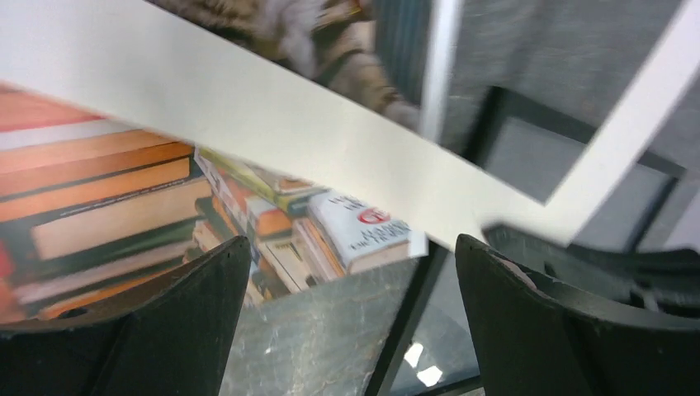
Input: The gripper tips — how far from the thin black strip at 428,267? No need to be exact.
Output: 0.17 m.
